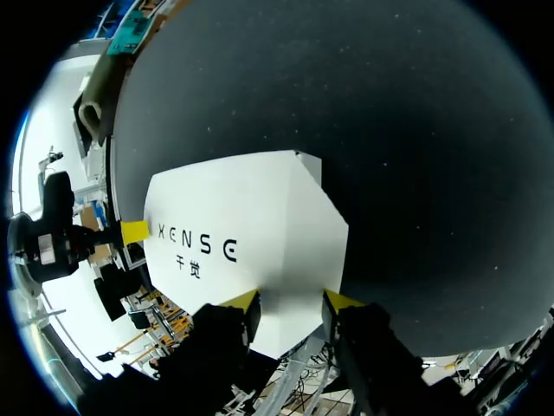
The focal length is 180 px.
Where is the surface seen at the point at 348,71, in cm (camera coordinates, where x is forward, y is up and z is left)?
(9.8, 11.5, -4.6)

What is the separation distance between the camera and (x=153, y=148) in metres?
0.237

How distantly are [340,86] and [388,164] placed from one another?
0.069 m

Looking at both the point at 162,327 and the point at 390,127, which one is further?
the point at 162,327

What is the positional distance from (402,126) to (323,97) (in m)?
0.063

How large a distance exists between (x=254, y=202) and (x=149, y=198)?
17.8 centimetres

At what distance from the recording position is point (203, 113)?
6.60 inches

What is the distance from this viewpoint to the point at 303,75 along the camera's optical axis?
114 mm

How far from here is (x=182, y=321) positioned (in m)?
2.099

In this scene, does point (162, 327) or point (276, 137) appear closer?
point (276, 137)

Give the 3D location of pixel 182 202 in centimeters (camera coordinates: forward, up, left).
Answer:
(14.3, 1.7, 9.5)

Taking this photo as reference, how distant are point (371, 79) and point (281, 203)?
0.116 m

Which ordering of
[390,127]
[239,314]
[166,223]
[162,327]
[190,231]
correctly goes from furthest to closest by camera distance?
1. [162,327]
2. [166,223]
3. [190,231]
4. [390,127]
5. [239,314]

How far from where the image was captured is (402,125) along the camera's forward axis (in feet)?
0.311

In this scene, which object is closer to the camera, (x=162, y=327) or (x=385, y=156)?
(x=385, y=156)

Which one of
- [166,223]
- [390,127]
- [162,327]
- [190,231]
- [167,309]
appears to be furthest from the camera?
[167,309]

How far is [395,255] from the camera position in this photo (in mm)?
120

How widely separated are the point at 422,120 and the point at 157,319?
1868 mm

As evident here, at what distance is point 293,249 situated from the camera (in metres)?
0.098

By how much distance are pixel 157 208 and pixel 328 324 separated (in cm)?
20.1

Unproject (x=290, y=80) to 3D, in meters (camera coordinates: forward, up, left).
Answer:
(0.119, 0.119, -0.002)

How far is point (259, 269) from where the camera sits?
0.104 m

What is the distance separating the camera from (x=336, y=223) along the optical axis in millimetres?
105
